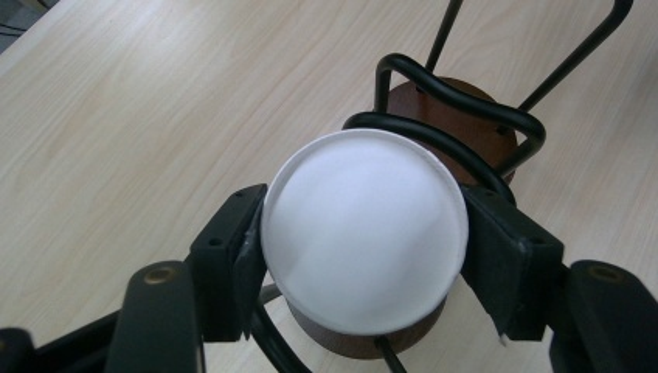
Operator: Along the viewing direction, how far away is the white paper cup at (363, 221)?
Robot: 8.6 cm
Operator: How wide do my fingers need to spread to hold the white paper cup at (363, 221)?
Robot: 5.1 cm
